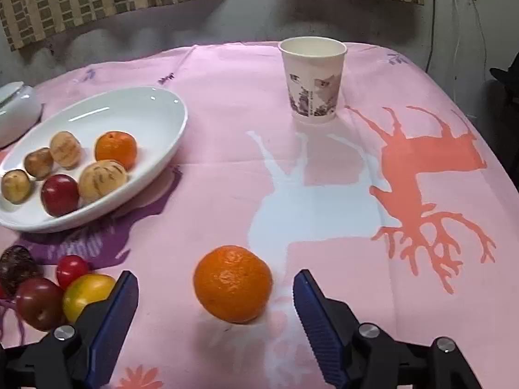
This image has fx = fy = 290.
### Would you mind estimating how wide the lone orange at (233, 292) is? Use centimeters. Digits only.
4.5

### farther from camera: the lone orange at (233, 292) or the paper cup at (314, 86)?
paper cup

